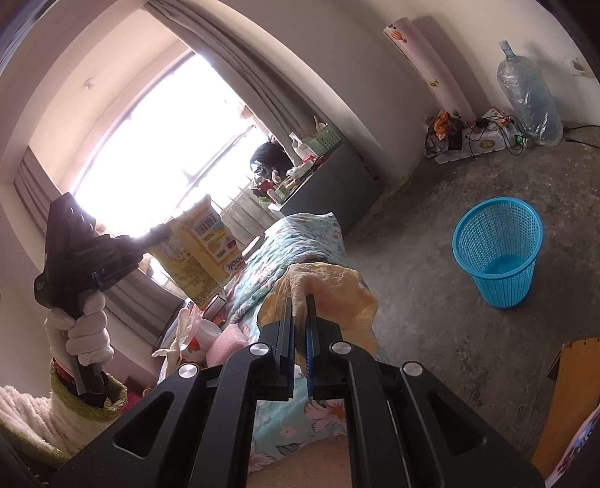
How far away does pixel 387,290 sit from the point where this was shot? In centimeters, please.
about 83.0cm
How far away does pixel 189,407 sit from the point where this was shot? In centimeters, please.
about 4.7cm
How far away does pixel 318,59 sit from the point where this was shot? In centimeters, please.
about 94.9cm
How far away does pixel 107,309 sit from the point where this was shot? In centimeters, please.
about 120.3cm
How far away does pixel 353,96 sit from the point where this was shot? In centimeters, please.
about 105.6cm
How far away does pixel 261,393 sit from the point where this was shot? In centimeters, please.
about 6.5cm
